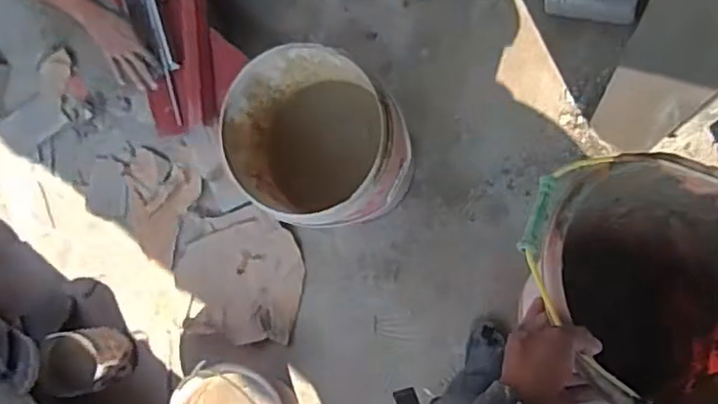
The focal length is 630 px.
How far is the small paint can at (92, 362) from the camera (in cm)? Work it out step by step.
Opposite edges: (39, 362), (135, 362)
Actual size ≈ 22.2 cm
Size in pixels = 135 − 39 = 96 px
Distance from the camera = focal length × actual size ÷ size in pixels = 630 × 22.2 ÷ 96 = 145.7 cm
